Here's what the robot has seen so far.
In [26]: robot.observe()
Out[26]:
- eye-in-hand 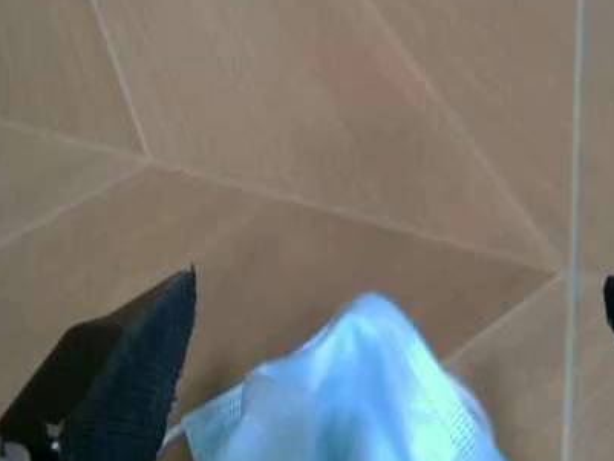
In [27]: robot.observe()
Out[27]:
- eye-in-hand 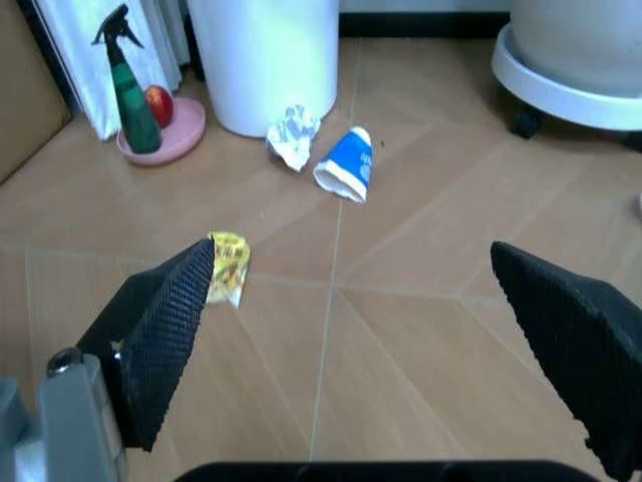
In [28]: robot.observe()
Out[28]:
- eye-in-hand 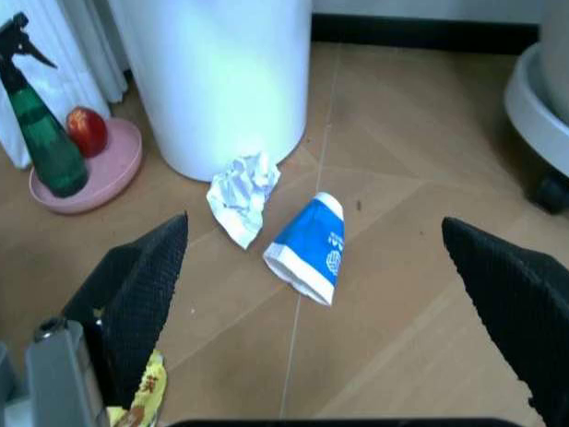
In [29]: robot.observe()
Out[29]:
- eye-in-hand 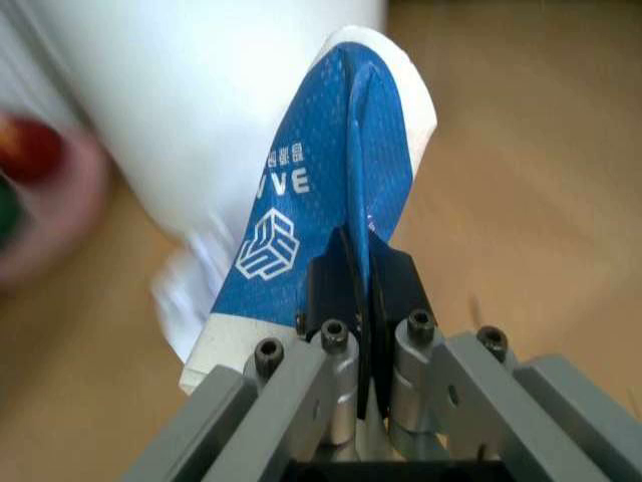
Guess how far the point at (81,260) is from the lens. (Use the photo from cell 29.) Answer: Roughly 389 mm
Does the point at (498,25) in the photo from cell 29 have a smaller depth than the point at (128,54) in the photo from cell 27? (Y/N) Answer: Y
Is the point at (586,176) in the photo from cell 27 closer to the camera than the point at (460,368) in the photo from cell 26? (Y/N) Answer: N
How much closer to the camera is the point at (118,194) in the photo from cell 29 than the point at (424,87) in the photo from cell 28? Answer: 305 mm
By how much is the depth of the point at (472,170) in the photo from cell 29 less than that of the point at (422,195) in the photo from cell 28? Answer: 165 mm
